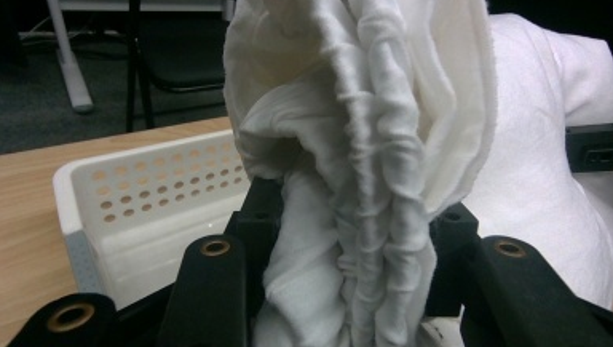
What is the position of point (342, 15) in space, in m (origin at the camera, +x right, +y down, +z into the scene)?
(0.007, -0.032, 0.070)

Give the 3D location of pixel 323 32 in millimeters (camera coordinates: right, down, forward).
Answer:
(3, -28, 70)

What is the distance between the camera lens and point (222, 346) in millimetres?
49

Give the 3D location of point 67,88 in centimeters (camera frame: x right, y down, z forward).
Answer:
(-100.4, -35.6, 146.5)

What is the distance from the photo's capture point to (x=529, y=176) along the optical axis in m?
0.133

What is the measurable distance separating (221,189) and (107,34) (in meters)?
1.832

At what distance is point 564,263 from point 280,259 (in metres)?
0.104

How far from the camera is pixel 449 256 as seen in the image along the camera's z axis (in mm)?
76

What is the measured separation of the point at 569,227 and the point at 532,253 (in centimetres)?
7.6

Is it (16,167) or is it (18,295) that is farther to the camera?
(16,167)

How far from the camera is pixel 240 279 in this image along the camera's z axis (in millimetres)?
63

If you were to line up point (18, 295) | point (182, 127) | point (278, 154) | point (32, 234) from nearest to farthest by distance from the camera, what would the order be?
point (278, 154) → point (18, 295) → point (32, 234) → point (182, 127)

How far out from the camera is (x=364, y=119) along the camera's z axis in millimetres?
66

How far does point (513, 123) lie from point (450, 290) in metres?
0.089

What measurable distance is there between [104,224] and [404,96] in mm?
299

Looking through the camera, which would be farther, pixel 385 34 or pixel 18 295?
pixel 18 295

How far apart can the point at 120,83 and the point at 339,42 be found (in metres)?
1.820

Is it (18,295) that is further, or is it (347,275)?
(18,295)

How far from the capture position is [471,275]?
0.232 feet

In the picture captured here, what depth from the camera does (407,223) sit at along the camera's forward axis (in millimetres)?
65

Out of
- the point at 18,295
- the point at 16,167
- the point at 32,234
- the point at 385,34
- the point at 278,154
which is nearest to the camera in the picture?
the point at 385,34

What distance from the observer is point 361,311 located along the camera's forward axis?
73 mm

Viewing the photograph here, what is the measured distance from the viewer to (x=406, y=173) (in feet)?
0.208
